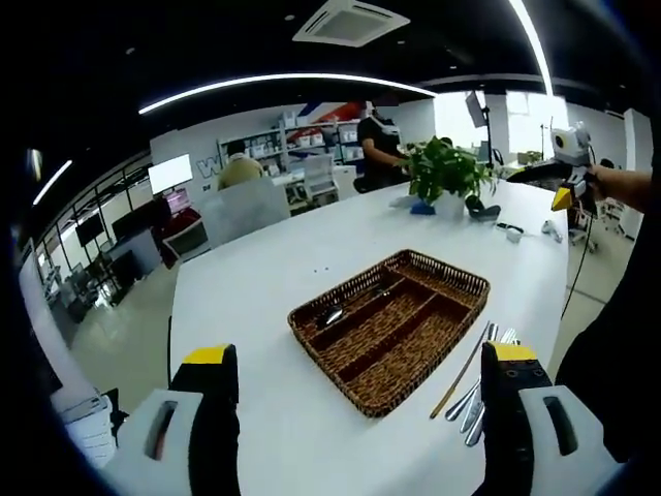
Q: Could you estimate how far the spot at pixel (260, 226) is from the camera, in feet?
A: 3.7
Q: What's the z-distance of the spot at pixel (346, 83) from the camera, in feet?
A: 13.3
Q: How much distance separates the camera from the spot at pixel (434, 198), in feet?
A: 2.7
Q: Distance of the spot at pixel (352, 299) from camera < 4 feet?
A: yes
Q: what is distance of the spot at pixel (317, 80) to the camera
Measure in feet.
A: 12.2
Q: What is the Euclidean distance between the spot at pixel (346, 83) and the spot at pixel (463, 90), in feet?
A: 9.5
